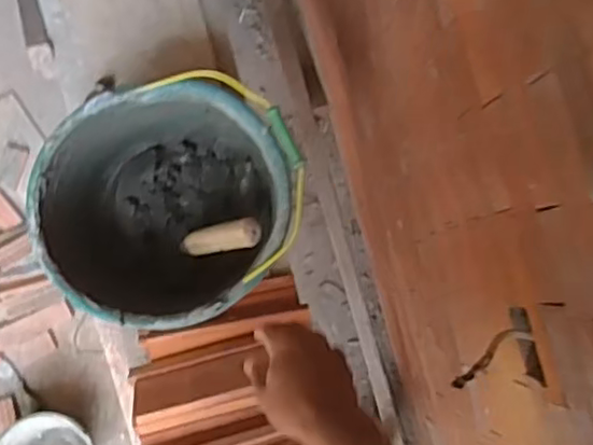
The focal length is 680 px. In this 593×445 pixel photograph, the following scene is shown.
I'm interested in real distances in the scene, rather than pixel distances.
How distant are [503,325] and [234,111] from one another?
46.8 centimetres

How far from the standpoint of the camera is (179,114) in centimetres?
86.2

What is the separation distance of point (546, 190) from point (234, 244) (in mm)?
366

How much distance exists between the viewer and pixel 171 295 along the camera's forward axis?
974 millimetres

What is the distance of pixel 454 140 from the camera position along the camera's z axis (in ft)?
2.93

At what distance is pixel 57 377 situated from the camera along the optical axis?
1.98m

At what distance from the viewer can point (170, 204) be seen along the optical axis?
3.216ft

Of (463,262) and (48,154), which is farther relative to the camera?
(463,262)

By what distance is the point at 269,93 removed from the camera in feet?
6.79

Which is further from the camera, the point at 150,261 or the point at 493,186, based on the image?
the point at 150,261

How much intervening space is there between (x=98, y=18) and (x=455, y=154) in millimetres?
575

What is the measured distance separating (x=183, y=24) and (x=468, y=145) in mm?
481

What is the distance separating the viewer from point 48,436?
1.93 m

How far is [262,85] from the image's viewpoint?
2055 millimetres

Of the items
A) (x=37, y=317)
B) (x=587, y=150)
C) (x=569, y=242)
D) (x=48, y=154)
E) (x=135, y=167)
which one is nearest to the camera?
(x=587, y=150)

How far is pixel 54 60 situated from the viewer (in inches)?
41.42

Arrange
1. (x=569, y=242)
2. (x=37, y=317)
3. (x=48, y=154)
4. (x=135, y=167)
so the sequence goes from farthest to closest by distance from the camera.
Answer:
(x=37, y=317) → (x=135, y=167) → (x=48, y=154) → (x=569, y=242)

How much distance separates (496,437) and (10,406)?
1.43m

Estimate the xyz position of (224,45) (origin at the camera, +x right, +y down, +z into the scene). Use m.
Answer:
(-0.115, -0.281, 1.080)

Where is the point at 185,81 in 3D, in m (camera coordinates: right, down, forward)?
(-0.133, -0.169, 0.813)

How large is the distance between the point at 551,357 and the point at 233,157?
50.1 cm

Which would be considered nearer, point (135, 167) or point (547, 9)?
point (547, 9)

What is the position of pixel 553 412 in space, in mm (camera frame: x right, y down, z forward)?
(303, 223, 795)
